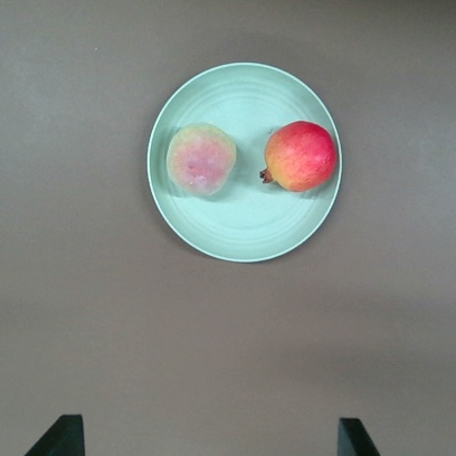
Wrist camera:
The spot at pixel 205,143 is 62 mm above the table.
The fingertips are 390 mm off the table.
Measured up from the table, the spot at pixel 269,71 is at 21 mm.
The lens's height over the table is 539 mm.
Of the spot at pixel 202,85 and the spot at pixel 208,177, the spot at pixel 208,177 is higher.
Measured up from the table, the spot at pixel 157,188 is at 16 mm.
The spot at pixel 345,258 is 0 mm above the table.
